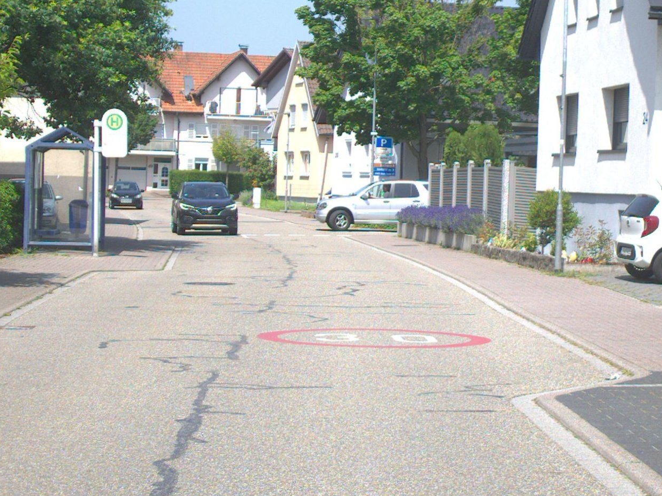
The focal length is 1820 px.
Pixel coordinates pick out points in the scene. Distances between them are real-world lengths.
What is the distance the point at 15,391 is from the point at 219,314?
810cm

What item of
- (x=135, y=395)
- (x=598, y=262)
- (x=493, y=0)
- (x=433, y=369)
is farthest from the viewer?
(x=493, y=0)

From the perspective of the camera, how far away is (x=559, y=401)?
13.0 meters

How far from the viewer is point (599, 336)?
19276 millimetres

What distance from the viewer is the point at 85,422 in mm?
11878

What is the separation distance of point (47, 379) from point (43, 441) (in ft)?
11.5

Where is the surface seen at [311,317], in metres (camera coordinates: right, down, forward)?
(-0.23, 0.81, 21.30)

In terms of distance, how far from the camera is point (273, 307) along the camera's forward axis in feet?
75.6

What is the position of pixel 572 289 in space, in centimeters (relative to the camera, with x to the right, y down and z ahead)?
(356, 61, 2695)

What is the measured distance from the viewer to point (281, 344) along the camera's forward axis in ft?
58.7

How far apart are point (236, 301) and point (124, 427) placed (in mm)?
12297

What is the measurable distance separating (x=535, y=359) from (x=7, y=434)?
6809mm

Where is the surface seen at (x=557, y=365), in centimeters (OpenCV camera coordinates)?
(202, 104, 1630)

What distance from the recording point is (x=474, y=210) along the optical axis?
42462 millimetres

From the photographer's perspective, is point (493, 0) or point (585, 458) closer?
point (585, 458)

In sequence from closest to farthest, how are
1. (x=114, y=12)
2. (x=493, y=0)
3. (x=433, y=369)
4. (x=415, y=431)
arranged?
1. (x=415, y=431)
2. (x=433, y=369)
3. (x=114, y=12)
4. (x=493, y=0)

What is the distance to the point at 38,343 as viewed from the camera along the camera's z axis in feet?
58.3

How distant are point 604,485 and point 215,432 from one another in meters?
2.74

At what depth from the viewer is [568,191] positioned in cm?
3552

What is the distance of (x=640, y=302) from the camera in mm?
24415

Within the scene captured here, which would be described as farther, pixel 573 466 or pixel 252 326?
pixel 252 326

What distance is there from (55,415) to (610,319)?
10.7m

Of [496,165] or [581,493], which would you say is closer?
[581,493]
